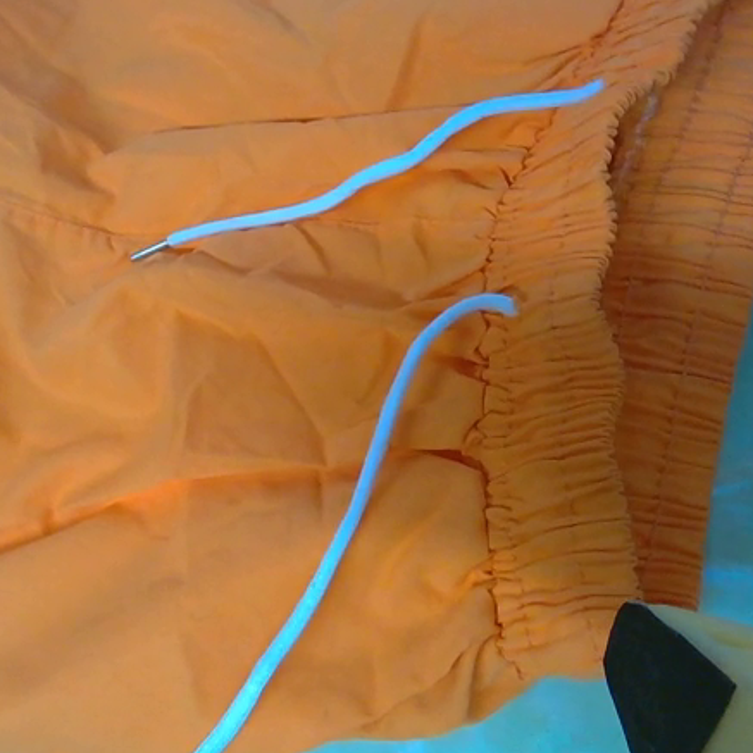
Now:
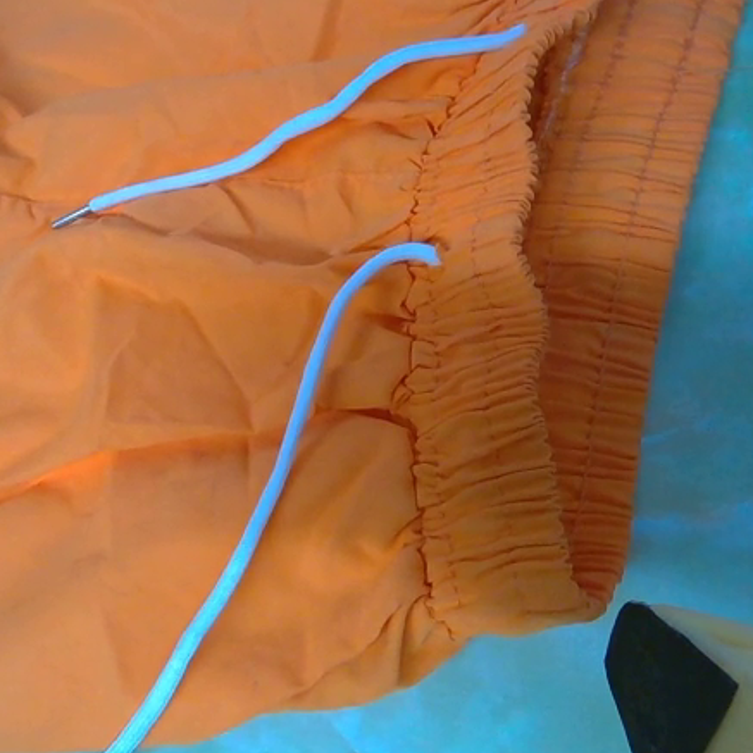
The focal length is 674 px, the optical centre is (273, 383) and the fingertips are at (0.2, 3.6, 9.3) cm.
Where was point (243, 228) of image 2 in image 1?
[319, 268]
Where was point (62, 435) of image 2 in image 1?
[139, 460]
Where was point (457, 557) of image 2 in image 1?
[529, 600]
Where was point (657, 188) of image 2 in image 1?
[733, 243]
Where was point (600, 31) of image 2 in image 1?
[677, 85]
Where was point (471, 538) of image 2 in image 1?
[543, 583]
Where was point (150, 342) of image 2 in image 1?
[227, 375]
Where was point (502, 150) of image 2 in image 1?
[580, 207]
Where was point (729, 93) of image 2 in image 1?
out of view
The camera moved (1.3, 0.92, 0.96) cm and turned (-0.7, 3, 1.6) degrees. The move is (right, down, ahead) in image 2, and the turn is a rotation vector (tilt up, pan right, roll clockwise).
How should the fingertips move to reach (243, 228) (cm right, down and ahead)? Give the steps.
In image 1: (319, 268)
Lens distortion: small
With the camera's turn undone = (319, 268) rotated by (0.7, -3, -1.6) degrees = (280, 259)
Shift in x = 280 − 243 = 37 px
Pixels from centre = 280 − 273 = 7 px
Depth = (focal length × move right − pixels from centre × move ahead) ÷ shift = (674 × 1.3 − 7 × 0.96) ÷ 37 = (876.2 − 6.72) ÷ 37 = 869.48 ÷ 37 = 23.5 cm
Right of the camera = (x − centre x) × depth ÷ focal length = (243 − 273) × 23.5 ÷ 674 = -1.0 cm
Down from the camera = (y − centre y) × depth ÷ focal length = (228 − 383) × 23.5 ÷ 674 = -5.4 cm
From the fingertips = (right, down, depth) − fingertips = (-1.0, -5.4, 23.5) − (0.2, 3.6, 9.3) = (-1.2, -9.0, 14.2) cm
Would the fingertips close on that exact spot? no
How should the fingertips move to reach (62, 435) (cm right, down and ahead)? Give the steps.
In image 1: (139, 460)
Lens distortion: small
With the camera's turn undone = (139, 460) rotated by (0.7, -3, -1.6) degrees = (104, 457)
Shift in x = 104 − 62 = 42 px
Pixels from centre = 104 − 273 = -169 px
Depth = (focal length × move right − pixels from centre × move ahead) ÷ shift = (674 × 1.3 − (-169) × 0.96) ÷ 42 = (876.2 − (-162.24)) ÷ 42 = 1038.44 ÷ 42 = 24.7 cm
Right of the camera = (x − centre x) × depth ÷ focal length = (62 − 273) × 24.7 ÷ 674 = -7.7 cm
Down from the camera = (y − centre y) × depth ÷ focal length = (435 − 383) × 24.7 ÷ 674 = 1.9 cm
From the fingertips = (right, down, depth) − fingertips = (-7.7, 1.9, 24.7) − (0.2, 3.6, 9.3) = (-7.9, -1.7, 15.4) cm
Would the fingertips close on that exact spot? no
